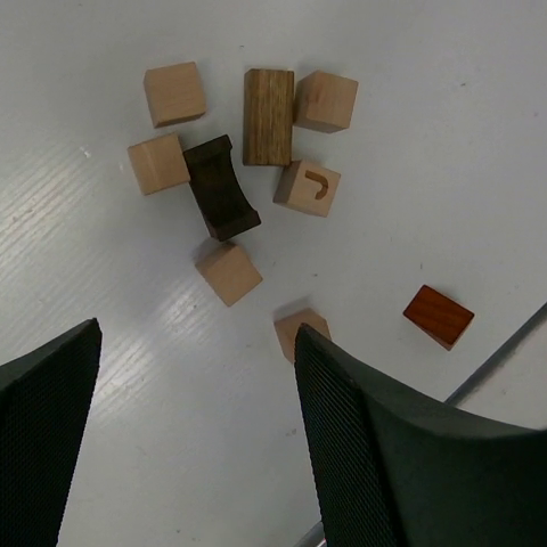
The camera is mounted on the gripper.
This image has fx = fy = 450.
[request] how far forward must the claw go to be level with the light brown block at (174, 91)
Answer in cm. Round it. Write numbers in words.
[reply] seventeen centimetres
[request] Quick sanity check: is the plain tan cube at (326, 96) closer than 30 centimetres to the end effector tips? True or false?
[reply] true
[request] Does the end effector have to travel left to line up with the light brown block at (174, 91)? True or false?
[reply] true
